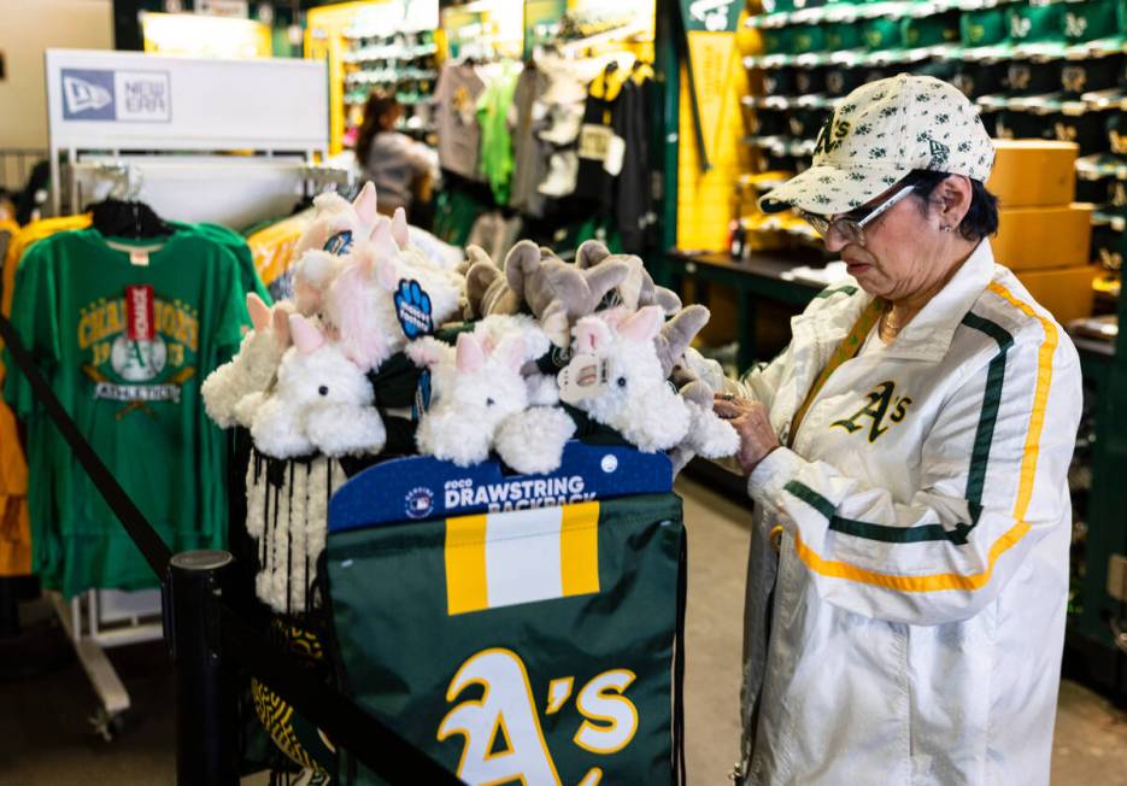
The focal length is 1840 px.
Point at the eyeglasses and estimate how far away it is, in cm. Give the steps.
Pixel: (852, 220)
Endpoints: (815, 230), (915, 187)
Size in the image = √((915 - 815)² + (230 - 187)²) = 109 px
Actual size ≈ 11.5 cm
Distance from the camera = focal length · actual size / size in the image = 1840 · 11.5 / 109 = 194.1 cm
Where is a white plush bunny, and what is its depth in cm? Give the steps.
Pixel: (488, 399)
Endpoints: (434, 339), (535, 471)
Size in the image = √((535 - 434)² + (471 - 339)²) = 166 px
Actual size ≈ 14.8 cm
Distance from the camera = focal length · actual size / size in the image = 1840 · 14.8 / 166 = 164.0 cm
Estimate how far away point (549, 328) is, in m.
1.680
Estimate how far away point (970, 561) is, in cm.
179.6
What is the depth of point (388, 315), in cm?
170.2
